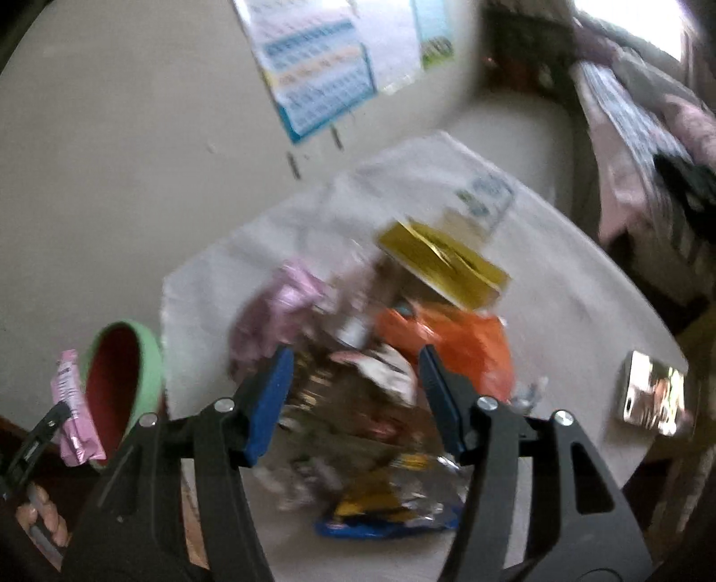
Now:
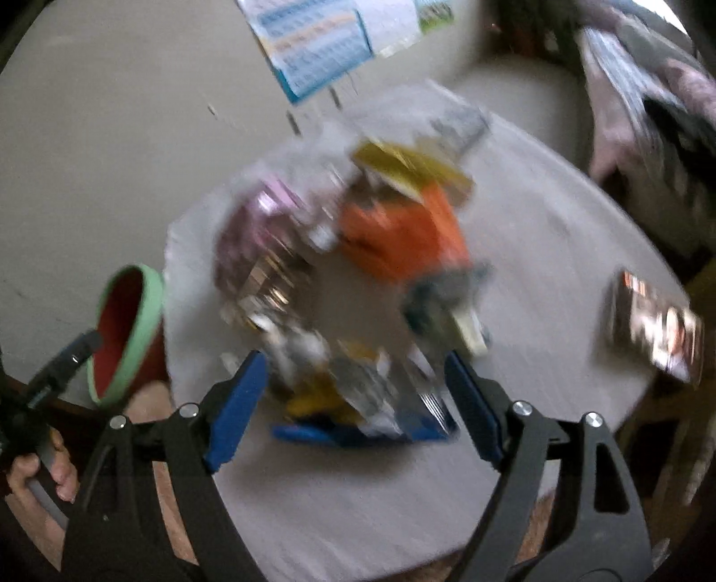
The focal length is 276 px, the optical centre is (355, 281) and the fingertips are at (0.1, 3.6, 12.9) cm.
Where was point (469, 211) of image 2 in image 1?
[500, 304]
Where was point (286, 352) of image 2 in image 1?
[322, 457]
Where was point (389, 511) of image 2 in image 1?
out of view
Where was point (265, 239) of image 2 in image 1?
[288, 335]
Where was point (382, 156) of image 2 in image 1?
[414, 244]
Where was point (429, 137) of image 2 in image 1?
[460, 215]
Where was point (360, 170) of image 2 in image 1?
[390, 256]
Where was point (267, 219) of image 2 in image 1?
[291, 314]
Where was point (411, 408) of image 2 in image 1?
[447, 502]
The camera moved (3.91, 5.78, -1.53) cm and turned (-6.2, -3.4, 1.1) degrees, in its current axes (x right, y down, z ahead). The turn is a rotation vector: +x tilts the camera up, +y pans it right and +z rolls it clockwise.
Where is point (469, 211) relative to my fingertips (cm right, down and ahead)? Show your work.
Same point in image 1: (500, 304)
Lens distortion: too large to triangulate
Depth by eye ≈ 24.8 cm
Right of the camera ≈ 11.2 cm
Down from the camera ≈ -6.8 cm
Offset = (right, down, depth) - fingertips = (11.2, -6.8, 24.8) - (0.1, 3.6, 12.9) = (11.1, -10.4, 11.9) cm
Would the fingertips close on that exact spot? no
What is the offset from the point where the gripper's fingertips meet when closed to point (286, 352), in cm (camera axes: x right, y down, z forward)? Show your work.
Same point in image 1: (322, 457)
Lens distortion: too large to triangulate
Depth by eye ≈ 18.3 cm
Right of the camera ≈ -4.8 cm
Down from the camera ≈ 4.9 cm
Offset = (right, down, depth) - fingertips = (-4.8, 4.9, 18.3) - (0.1, 3.6, 12.9) = (-4.9, 1.3, 5.4) cm
Would the fingertips close on that exact spot? no
